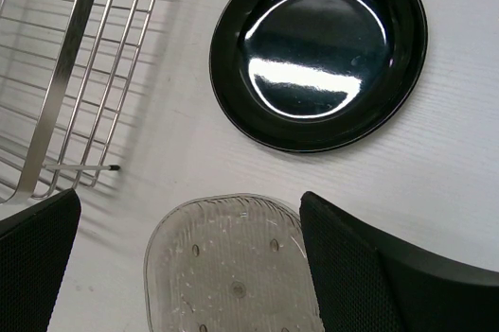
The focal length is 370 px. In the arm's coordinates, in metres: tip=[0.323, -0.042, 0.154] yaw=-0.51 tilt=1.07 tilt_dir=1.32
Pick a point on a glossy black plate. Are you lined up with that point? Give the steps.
Glossy black plate: pixel (318, 43)
Going straight down, the gripper lands at: (271, 204)
Error right in the image ≈ 0.036 m
Error up in the image ≈ 0.115 m
Image right, in the arm's axes = (cos(yaw), sin(yaw)) = (cos(-0.51), sin(-0.51)) = (0.873, -0.488)
Image up, in the arm's axes = (-sin(yaw), cos(yaw)) = (0.488, 0.873)
Move = error right · image right + error up · image up = 0.036 · (0.873, -0.488) + 0.115 · (0.488, 0.873) = (0.088, 0.083) m
New position = tip + move = (0.323, -0.042) + (0.088, 0.083) = (0.411, 0.041) m
Length of the move = √(0.088² + 0.083²) = 0.121 m
Lined up (within 0.02 m)? 0.121 ≥ 0.02, so no
